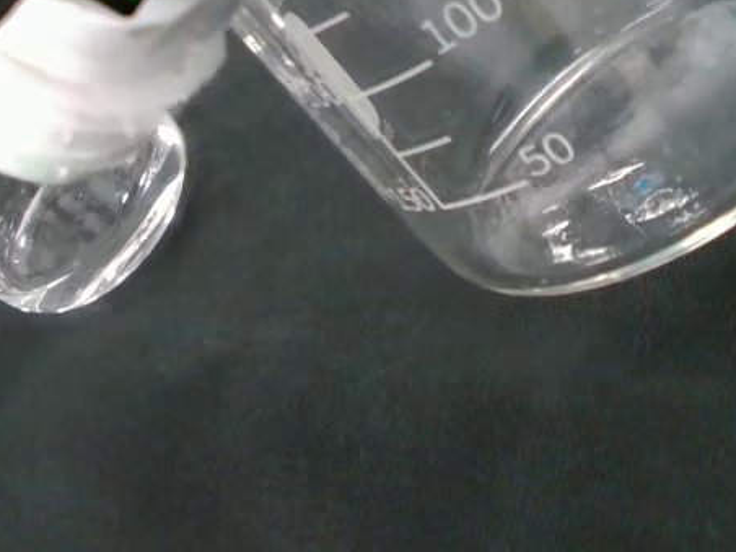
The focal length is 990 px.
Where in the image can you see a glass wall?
[552, 85]

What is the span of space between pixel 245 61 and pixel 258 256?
0.07 m

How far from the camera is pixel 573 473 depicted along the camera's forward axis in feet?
0.52

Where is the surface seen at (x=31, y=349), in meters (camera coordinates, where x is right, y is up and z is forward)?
(-0.083, -0.018, 0.244)

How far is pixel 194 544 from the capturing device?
18.8 centimetres

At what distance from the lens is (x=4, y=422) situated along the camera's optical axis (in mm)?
234

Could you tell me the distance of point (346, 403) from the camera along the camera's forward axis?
188 mm

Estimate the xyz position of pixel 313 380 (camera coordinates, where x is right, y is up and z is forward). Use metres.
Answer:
(-0.011, -0.021, 0.195)

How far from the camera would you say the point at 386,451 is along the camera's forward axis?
0.18 metres

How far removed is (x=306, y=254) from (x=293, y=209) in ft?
0.05

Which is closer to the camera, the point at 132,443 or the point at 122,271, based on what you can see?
the point at 132,443

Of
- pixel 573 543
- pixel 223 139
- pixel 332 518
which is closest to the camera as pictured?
pixel 573 543

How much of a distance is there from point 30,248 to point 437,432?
117 millimetres

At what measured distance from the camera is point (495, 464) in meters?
0.17

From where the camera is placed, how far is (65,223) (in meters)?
0.24

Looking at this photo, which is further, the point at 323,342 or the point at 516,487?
the point at 323,342

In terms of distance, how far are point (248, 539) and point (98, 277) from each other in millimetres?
87

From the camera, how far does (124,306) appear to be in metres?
0.23
